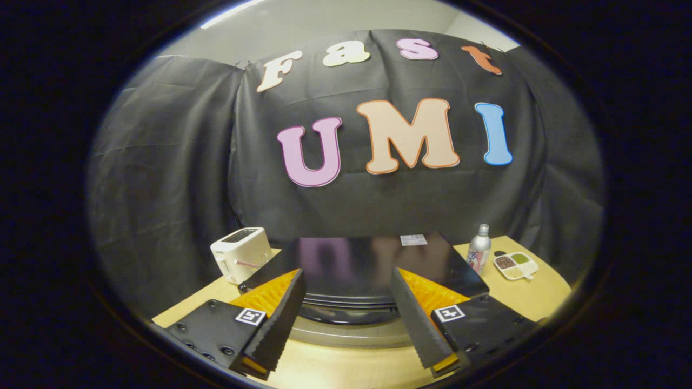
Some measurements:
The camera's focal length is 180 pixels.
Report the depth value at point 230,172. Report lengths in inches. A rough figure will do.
approximately 31 inches

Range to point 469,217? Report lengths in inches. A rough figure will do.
approximately 23 inches

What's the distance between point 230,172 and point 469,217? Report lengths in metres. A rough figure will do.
approximately 1.16 metres

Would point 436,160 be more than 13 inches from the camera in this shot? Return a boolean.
true

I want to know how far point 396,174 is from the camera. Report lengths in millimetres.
approximately 611 millimetres

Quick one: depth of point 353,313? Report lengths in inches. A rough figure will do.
approximately 6 inches

